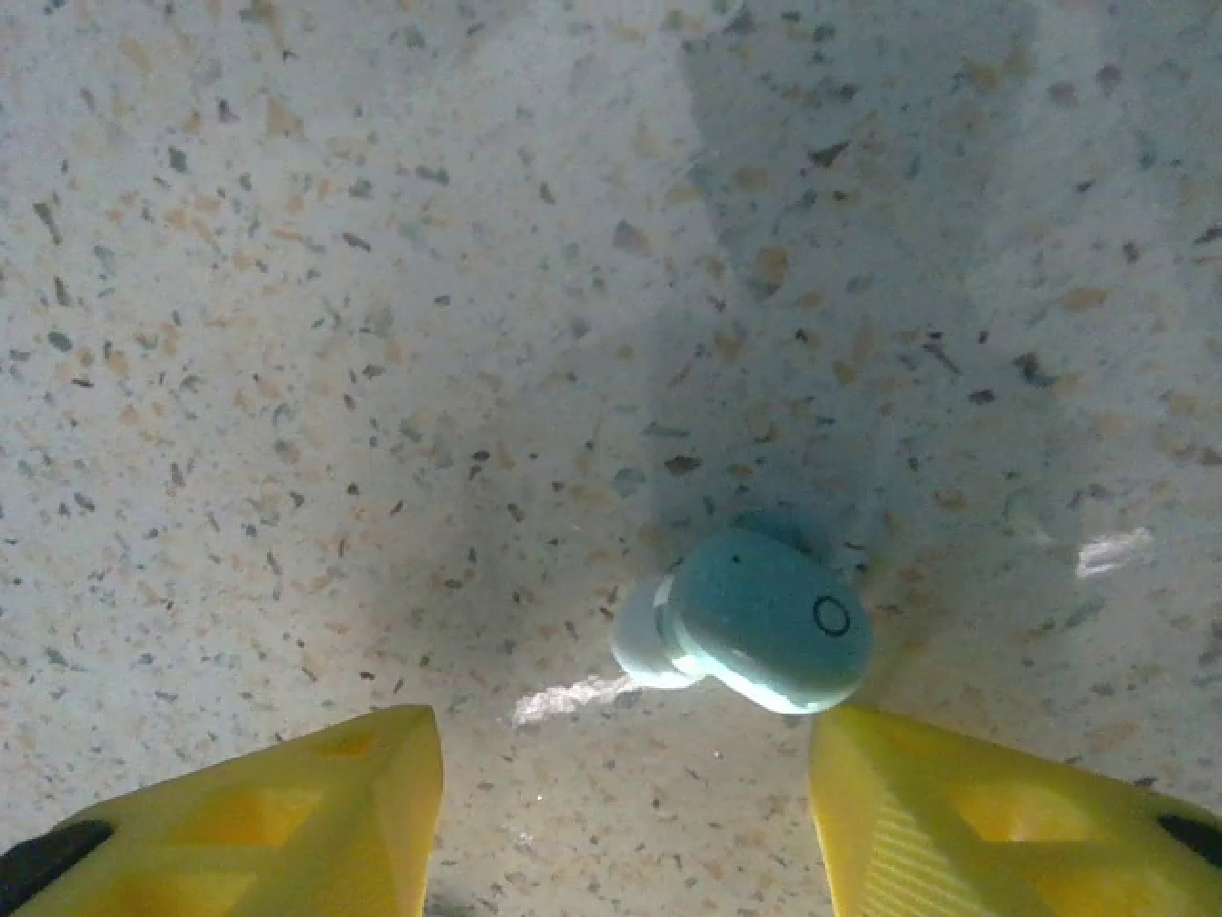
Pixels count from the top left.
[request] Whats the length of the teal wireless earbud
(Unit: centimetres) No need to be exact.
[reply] 3 centimeters
